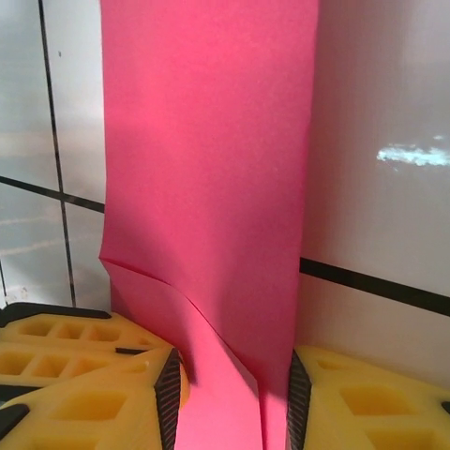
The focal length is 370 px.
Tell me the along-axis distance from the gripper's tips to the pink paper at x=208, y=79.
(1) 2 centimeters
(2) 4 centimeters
2
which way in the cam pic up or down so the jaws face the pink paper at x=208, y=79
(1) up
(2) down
1
